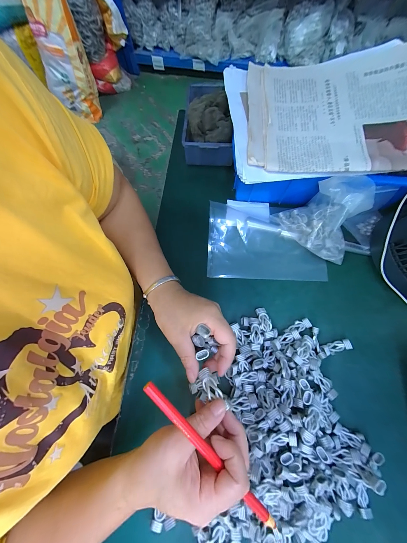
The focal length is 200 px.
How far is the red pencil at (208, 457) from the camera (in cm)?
17.6
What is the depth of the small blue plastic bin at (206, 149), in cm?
37.1
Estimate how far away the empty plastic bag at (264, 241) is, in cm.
34.1
